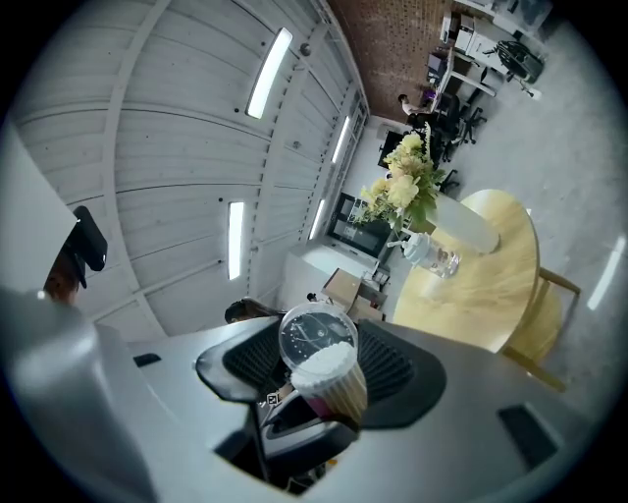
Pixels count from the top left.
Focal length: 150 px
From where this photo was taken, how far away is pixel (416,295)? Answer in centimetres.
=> 48.0 cm
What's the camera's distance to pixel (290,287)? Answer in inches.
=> 167.3 in
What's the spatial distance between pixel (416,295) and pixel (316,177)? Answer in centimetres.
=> 386.4 cm
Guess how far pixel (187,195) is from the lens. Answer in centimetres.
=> 130.0 cm
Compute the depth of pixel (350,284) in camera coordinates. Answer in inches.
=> 113.3 in
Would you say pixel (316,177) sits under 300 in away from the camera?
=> yes
